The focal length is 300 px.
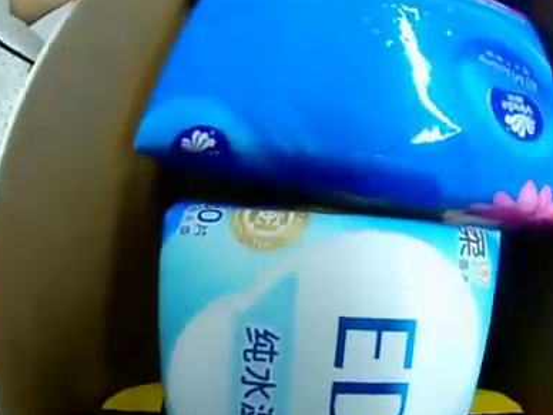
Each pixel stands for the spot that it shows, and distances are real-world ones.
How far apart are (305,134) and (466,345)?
67 mm

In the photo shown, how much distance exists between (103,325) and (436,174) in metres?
0.11

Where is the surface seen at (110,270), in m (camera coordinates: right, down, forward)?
(-0.055, 0.018, 0.086)

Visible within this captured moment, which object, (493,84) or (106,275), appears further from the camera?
(106,275)

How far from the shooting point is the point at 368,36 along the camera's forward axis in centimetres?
7.1

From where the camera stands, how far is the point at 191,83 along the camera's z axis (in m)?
0.08

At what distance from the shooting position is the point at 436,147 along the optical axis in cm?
6.4

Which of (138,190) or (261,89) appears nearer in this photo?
(261,89)

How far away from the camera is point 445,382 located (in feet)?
0.18

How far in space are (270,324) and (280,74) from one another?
0.200 feet

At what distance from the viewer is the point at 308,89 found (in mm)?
70

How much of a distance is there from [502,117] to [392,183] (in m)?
0.04

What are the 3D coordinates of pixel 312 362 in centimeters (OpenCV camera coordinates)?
(0.8, 3.5, 6.0)

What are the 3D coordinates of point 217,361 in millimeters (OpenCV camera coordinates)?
(-15, 35, 63)

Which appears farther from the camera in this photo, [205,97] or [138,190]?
[138,190]

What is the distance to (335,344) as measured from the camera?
61mm

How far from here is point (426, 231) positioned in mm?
68

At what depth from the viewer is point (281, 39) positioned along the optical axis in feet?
0.24

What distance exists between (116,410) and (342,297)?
0.08m

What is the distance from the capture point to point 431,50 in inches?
2.66

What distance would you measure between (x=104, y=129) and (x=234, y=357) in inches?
2.91
